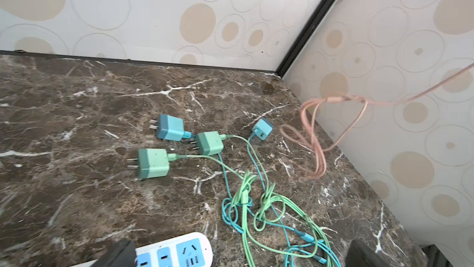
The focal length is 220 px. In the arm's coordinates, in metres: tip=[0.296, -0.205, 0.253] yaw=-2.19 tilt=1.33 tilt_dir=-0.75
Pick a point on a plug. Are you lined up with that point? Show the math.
Plug: at (170, 127)
Going straight down, the gripper lands: below the image
Error right in the image: about -0.035 m
Error up in the image: about 0.270 m
Image right, in the arm's axes = (cos(yaw), sin(yaw)) = (cos(-2.19), sin(-2.19)) = (-0.580, -0.814)
Image up, in the arm's axes = (-sin(yaw), cos(yaw)) = (0.814, -0.580)
Move = error right * image right + error up * image up = -0.035 * (-0.580, -0.814) + 0.270 * (0.814, -0.580) = (0.240, -0.128) m
Target = tip + move = (0.296, -0.205) + (0.240, -0.128) = (0.536, -0.333) m
Distance to move = sqrt(0.240^2 + (-0.128)^2) = 0.272 m
Lined up (within 0.02 m)? 0.272 >= 0.02, so no
